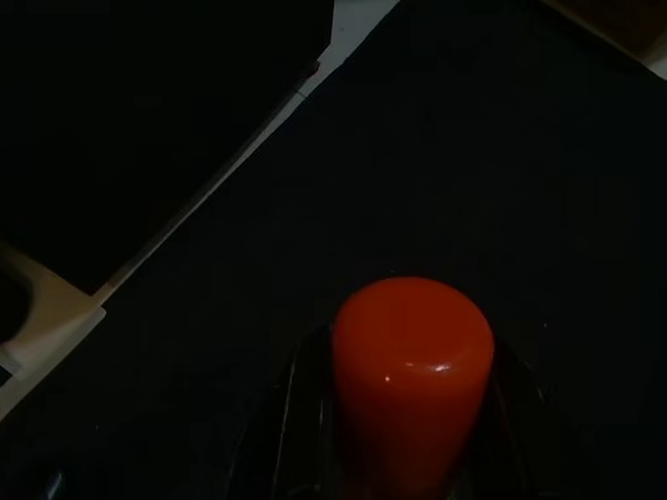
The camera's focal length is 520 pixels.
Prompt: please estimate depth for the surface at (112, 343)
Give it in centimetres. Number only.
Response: 60.8

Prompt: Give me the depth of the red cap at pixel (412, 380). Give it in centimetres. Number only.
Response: 6.9

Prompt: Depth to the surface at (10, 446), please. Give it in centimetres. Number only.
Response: 55.7

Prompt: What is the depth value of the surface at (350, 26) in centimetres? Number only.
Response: 80.9

